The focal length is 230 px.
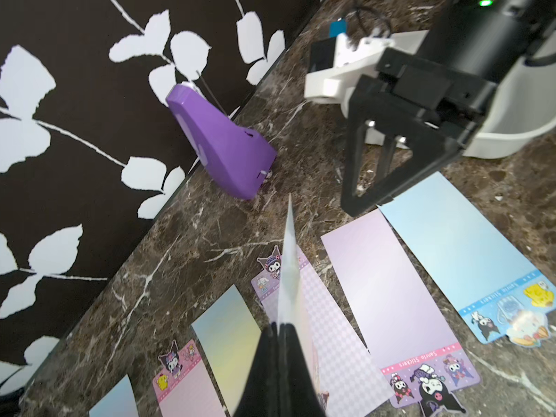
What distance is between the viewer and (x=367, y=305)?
1.032 feet

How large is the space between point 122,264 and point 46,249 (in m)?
0.134

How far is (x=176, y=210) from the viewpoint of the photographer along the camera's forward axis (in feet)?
1.644

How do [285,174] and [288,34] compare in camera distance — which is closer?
[285,174]

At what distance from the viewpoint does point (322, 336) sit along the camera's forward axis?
32.1cm

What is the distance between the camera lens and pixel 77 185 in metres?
0.410

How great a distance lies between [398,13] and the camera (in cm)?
46.6

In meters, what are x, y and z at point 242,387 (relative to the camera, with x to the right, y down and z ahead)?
(-0.051, 0.236, 0.335)

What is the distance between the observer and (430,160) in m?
0.131

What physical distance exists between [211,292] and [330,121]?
1.185 ft

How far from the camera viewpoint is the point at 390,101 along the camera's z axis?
0.137m

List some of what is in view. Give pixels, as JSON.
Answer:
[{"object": "pale pastel sticker sheet", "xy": [289, 260]}]

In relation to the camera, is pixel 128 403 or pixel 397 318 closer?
pixel 397 318

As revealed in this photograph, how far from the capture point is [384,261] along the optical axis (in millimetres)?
325

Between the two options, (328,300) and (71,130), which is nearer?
(328,300)

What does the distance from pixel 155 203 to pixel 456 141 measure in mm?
561

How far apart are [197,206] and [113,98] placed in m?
0.226

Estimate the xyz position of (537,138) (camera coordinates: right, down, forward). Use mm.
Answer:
(340, -86, 310)
